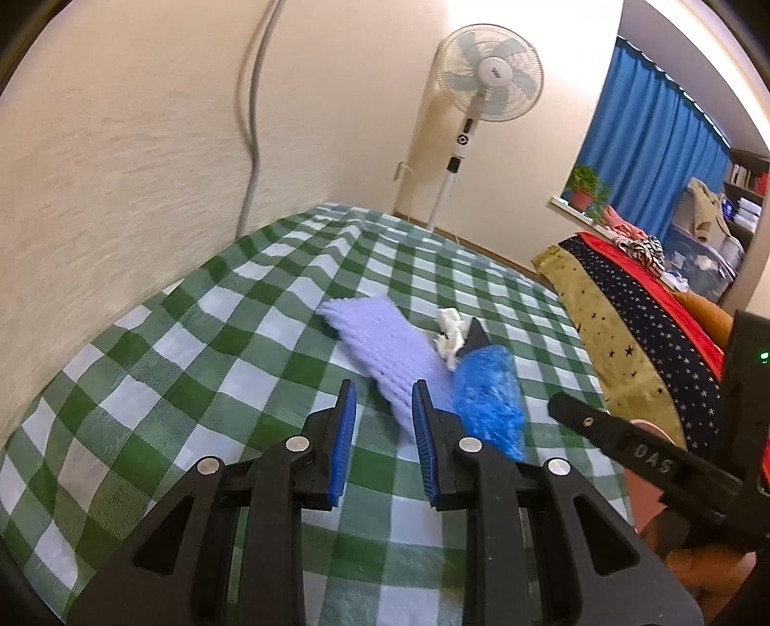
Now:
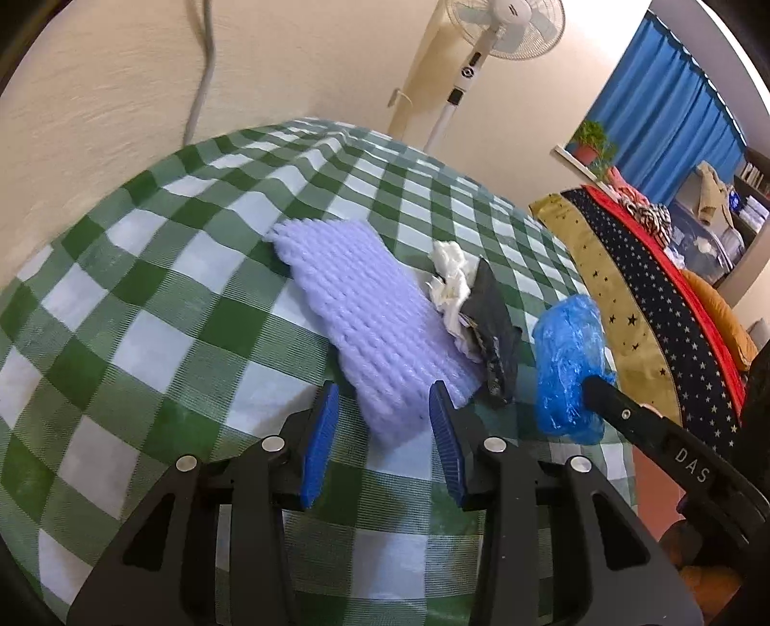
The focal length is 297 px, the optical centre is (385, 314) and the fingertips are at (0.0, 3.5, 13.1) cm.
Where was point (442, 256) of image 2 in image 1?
[444, 319]
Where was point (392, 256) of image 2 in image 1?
[408, 322]
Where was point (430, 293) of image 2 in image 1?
[437, 346]
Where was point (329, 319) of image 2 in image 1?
[369, 362]
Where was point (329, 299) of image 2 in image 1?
[368, 350]
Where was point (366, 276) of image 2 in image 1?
[391, 336]
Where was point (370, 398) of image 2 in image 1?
[398, 410]
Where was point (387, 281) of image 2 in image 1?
[406, 339]
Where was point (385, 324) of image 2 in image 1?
[407, 365]
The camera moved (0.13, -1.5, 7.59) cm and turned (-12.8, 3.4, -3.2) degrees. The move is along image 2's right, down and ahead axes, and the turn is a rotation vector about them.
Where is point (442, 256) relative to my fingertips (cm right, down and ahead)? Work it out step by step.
In image 1: (444, 319)
Lens distortion: small
Without the rotation = (444, 319) rotated by (12.8, -3.4, 3.2) degrees = (428, 255)
Disparity in x = 428 − 442 = -14 px
Pixels from centre = 428 − 385 = 43 px
Depth = (focal length × move right − pixels from centre × move ahead) / disparity = (297 × 0.13 − 43 × 7.59) / (-14) = (38.61 − 326.37) / (-14) = -287.76 / (-14) = 20.6 cm
Right of the camera ≈ 4.1 cm
Down from the camera ≈ -4.1 cm
From the fingertips = (right, down, depth) − fingertips = (4.1, -4.1, 20.6) − (0.0, 3.5, 13.1) = (4.1, -7.6, 7.5) cm
Between the fingers? no
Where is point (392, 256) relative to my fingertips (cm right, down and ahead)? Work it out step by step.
In image 1: (408, 322)
Lens distortion: small
Without the rotation = (408, 322) rotated by (12.8, -3.4, 3.2) degrees = (392, 256)
Disparity in x = 392 − 392 = 0 px, too small to triangulate
Depth by eye ≈ 19.9 cm
Right of the camera = (x − centre x) × depth / focal length = (392 − 385) × 19.9 / 297 = 0.5 cm
Down from the camera = (y − centre y) × depth / focal length = (256 − 314) × 19.9 / 297 = -3.9 cm
From the fingertips = (right, down, depth) − fingertips = (0.5, -3.9, 19.9) − (0.0, 3.5, 13.1) = (0.5, -7.4, 6.8) cm
Between the fingers? no
